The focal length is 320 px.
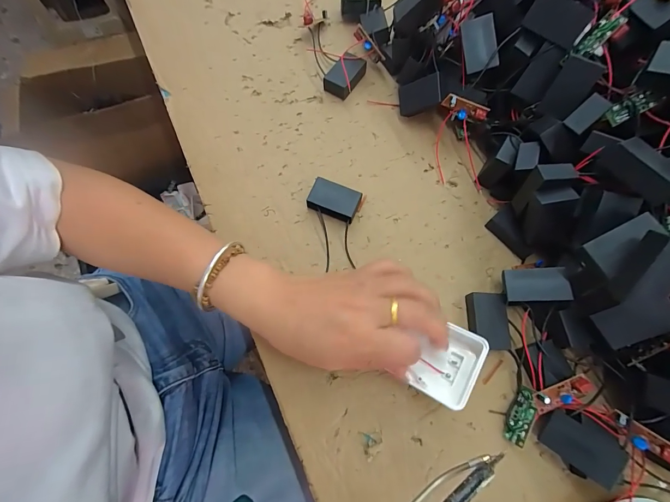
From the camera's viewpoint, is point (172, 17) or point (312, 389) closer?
point (312, 389)

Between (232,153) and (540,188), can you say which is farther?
(232,153)

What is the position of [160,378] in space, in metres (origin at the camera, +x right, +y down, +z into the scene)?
(-0.187, 0.137, 0.344)

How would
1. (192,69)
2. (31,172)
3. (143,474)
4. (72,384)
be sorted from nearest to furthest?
(72,384) < (31,172) < (143,474) < (192,69)

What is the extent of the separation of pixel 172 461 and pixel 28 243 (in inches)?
10.10

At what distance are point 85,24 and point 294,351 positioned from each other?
172.7 centimetres

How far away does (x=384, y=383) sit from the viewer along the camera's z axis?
10.71 inches

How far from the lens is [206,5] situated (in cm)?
40.7

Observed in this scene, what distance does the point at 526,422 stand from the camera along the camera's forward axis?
252 mm

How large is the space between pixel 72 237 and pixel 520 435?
38.4 centimetres

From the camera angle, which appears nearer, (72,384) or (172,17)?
(72,384)

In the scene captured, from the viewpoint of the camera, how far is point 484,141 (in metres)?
0.342

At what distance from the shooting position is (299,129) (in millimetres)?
352

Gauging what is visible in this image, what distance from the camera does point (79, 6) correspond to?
1.327 m

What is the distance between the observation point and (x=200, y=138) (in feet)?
1.124

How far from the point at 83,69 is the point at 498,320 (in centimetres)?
141.8

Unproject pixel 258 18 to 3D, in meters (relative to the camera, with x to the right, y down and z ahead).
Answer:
(-0.095, -0.288, 0.398)

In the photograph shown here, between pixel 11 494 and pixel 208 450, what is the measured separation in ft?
0.817

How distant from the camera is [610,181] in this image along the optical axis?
9.85 inches

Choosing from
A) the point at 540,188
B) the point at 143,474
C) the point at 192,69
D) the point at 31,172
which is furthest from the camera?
the point at 192,69

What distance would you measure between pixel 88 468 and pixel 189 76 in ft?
1.235

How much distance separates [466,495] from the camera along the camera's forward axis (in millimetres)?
165

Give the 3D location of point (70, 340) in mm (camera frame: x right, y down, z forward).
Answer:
(-172, 59, 209)
